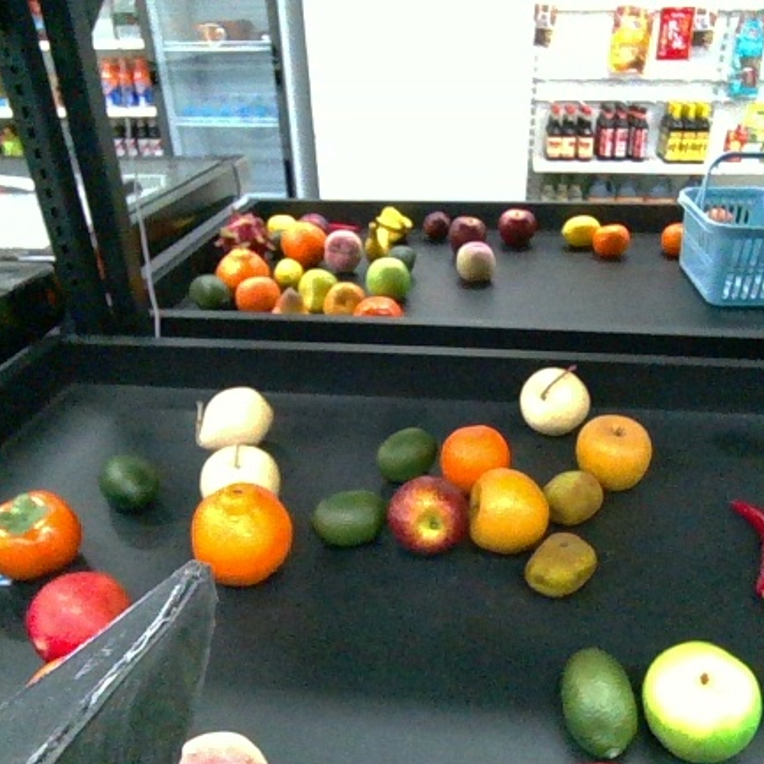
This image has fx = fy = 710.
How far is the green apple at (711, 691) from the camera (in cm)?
53.7
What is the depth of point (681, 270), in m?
1.62
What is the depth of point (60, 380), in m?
1.05
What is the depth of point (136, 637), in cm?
8.1
